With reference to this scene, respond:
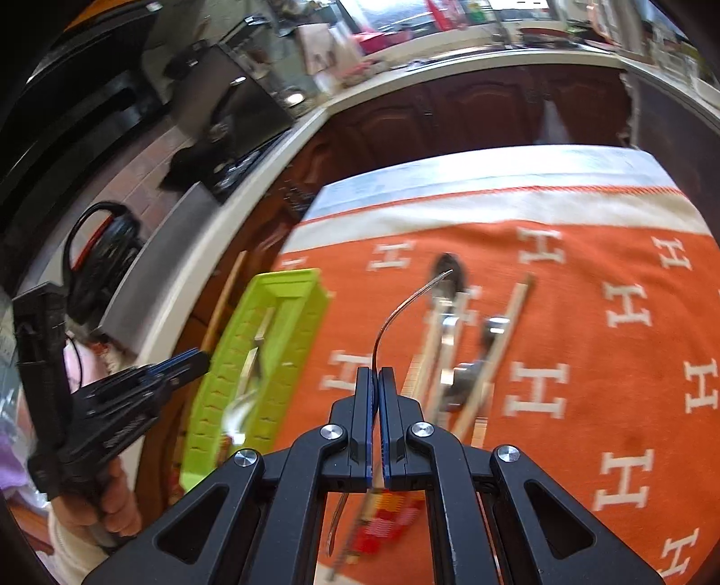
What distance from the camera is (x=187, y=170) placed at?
57.9 cm

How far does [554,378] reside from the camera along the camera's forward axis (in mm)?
176

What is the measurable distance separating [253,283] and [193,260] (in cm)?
17.7

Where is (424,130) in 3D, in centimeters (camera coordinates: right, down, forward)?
(18.2, -60.6, 80.3)

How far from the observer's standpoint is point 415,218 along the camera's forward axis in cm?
35.1

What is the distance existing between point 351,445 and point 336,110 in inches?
40.30

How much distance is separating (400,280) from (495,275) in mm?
103

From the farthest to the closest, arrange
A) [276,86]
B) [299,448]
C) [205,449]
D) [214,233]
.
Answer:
[276,86], [214,233], [205,449], [299,448]

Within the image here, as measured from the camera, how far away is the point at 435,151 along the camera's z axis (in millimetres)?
863

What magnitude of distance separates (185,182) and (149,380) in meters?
0.75

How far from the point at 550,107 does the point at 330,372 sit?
991mm

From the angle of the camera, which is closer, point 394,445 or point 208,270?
point 394,445

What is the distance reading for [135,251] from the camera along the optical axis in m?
0.44

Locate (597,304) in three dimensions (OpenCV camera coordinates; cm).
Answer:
(20.0, -0.2, 18.5)

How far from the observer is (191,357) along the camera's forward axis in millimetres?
181

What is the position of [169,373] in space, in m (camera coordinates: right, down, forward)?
(-0.148, 0.049, 0.161)

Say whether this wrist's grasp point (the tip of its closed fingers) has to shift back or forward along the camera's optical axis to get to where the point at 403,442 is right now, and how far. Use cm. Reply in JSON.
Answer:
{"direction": "back", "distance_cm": 5.3}

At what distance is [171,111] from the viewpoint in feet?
2.28

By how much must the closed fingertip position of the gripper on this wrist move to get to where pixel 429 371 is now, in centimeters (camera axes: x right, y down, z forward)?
(4.8, 1.8, 9.7)

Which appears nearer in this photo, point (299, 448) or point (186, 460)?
point (299, 448)

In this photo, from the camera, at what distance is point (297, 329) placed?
0.29 metres

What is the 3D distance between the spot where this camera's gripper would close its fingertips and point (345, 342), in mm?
162

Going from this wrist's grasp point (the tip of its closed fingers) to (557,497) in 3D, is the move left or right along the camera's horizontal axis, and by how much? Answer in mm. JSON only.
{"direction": "right", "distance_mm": 45}

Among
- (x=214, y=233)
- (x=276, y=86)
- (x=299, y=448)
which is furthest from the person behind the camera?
(x=276, y=86)

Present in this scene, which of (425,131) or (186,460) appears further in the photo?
(425,131)

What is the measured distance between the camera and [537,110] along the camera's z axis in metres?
0.61

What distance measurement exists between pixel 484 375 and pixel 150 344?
0.46 metres
